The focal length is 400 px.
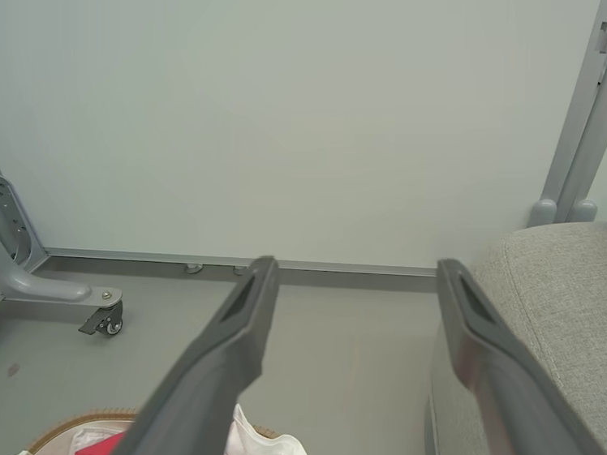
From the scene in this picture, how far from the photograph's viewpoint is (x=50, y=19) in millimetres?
604

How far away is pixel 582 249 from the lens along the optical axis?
0.33m

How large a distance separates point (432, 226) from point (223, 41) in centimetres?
44.5

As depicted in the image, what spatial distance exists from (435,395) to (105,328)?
57.0cm

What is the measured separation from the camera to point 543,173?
0.61 m

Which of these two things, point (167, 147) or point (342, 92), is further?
point (167, 147)

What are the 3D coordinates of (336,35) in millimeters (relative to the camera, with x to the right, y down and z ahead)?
(47, -268, 555)

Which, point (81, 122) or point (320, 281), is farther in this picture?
point (320, 281)

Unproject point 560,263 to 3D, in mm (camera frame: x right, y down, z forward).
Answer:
(222, 31, 322)

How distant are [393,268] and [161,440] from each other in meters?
0.72

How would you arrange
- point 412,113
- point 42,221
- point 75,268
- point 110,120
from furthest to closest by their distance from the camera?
point 75,268
point 42,221
point 110,120
point 412,113

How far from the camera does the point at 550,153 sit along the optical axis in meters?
0.59

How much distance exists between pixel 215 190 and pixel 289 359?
0.32 metres

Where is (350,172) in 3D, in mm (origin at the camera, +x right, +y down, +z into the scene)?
(80, -92, 661)

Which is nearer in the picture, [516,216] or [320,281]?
[516,216]

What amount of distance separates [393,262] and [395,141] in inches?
9.40

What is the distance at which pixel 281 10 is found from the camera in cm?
55.0

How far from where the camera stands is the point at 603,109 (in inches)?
21.35

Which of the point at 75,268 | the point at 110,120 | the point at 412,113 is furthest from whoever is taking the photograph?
the point at 75,268

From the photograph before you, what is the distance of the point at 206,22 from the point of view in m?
0.57

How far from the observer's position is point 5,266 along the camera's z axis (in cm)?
71.5

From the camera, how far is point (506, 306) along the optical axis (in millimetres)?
318

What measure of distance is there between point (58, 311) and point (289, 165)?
54.5 cm
